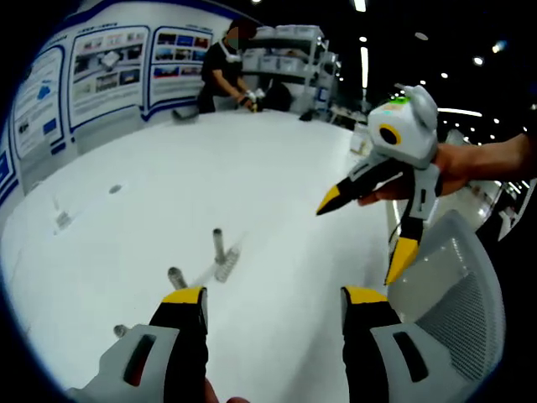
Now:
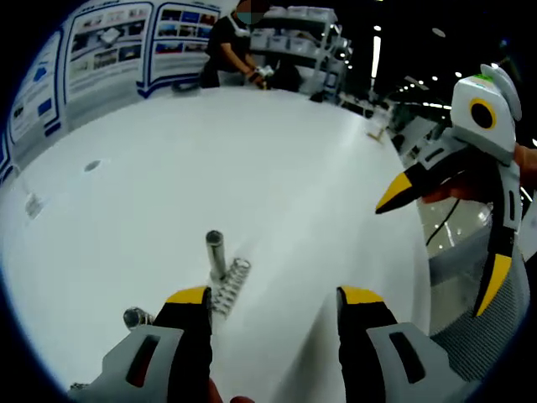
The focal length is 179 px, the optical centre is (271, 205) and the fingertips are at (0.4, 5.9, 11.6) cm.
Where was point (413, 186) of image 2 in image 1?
[341, 194]
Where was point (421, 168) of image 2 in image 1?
[349, 180]
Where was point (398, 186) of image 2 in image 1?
[330, 195]
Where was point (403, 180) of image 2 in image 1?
[334, 191]
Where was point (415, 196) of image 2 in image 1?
[346, 201]
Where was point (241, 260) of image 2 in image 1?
[234, 250]
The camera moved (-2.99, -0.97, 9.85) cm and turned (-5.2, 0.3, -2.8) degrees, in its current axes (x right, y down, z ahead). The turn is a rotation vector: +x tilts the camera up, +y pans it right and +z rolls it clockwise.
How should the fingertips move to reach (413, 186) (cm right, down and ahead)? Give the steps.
Match in image 1: (341, 194)
Lens distortion: too large to triangulate
Depth by eye ≈ 12.6 cm
Right of the camera ≈ 13.1 cm
Down from the camera ≈ -1.7 cm
From the fingertips = (right, down, depth) - fingertips = (13.1, -1.7, 12.6) - (0.4, 5.9, 11.6) = (12.7, -7.6, 1.0) cm
Between the fingers? no
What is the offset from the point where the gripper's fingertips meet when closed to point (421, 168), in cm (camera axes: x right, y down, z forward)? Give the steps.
Match in image 1: (349, 180)
Lens distortion: too large to triangulate
Depth by eye ≈ 12.3 cm
Right of the camera ≈ 14.4 cm
Down from the camera ≈ -3.6 cm
From the fingertips = (right, down, depth) - fingertips = (14.4, -3.6, 12.3) - (0.4, 5.9, 11.6) = (14.0, -9.5, 0.7) cm
Between the fingers? no
